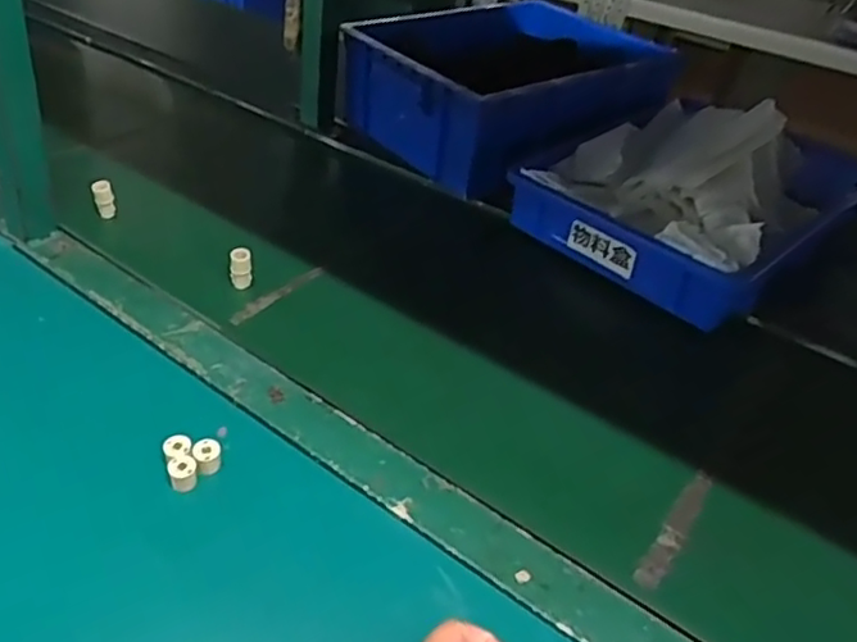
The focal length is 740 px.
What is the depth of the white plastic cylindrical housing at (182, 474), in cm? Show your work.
Edge pixels: (182, 454), (182, 493)
Physical size ≈ 2.9 cm
Size in pixels = 493 − 454 = 39 px
Distance = focal length × physical size ÷ size in pixels = 740 × 2.9 ÷ 39 = 55.0 cm
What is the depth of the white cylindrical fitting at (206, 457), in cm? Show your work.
Edge pixels: (206, 437), (206, 476)
Physical size ≈ 2.9 cm
Size in pixels = 476 − 437 = 39 px
Distance = focal length × physical size ÷ size in pixels = 740 × 2.9 ÷ 39 = 55.0 cm
